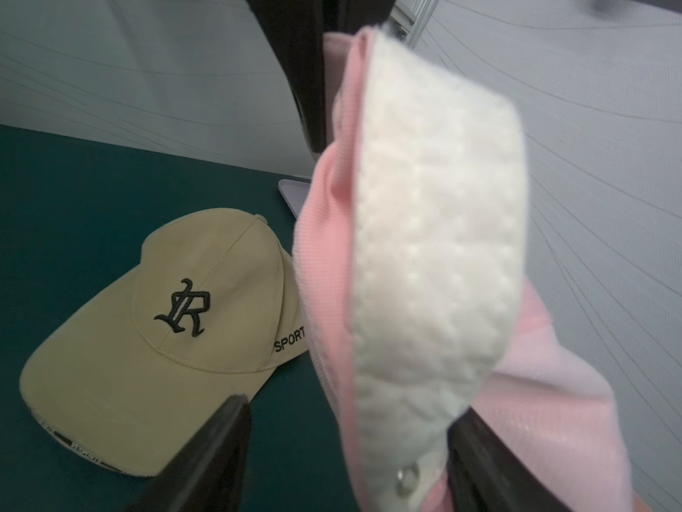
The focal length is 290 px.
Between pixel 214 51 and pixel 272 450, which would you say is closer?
pixel 272 450

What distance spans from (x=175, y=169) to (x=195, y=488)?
56.6 centimetres

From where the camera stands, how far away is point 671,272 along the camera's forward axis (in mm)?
411

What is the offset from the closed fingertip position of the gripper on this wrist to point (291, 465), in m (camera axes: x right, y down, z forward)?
(-0.047, 0.140, 0.184)

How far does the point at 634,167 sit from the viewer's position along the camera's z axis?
1.438 ft

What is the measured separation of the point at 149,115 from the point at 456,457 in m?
0.601

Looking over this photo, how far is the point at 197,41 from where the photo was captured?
44.9 centimetres

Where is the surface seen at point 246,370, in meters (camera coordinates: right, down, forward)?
(-0.100, 0.113, 0.306)

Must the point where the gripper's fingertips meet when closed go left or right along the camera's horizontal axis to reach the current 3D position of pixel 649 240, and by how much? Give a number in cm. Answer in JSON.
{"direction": "right", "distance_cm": 45.8}

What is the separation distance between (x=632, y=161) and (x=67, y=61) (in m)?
0.846

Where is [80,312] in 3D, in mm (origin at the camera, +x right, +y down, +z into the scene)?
(-251, 51, 275)

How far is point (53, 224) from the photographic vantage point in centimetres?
32.5

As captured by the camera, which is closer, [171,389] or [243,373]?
[171,389]

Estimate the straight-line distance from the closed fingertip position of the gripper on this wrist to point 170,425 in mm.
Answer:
231

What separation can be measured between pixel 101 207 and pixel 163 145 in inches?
7.60

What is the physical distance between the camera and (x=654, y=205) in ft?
1.389

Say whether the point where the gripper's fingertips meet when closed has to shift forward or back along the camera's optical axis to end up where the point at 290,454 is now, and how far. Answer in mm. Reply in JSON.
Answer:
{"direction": "forward", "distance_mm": 190}

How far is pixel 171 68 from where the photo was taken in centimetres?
45.4

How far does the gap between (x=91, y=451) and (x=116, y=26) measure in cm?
49.2

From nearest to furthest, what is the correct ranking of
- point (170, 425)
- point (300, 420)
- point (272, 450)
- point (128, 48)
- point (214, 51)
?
point (170, 425), point (272, 450), point (300, 420), point (128, 48), point (214, 51)

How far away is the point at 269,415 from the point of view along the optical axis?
0.990ft

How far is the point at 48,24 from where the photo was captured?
37.0 cm

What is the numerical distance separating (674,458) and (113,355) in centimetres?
71.5

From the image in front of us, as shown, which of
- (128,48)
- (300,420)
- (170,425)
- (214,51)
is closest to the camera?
(170,425)

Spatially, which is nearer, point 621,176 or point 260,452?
point 260,452

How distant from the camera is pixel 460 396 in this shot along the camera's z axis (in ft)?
0.213

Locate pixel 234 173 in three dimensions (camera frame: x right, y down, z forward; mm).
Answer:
(-232, -169, 622)
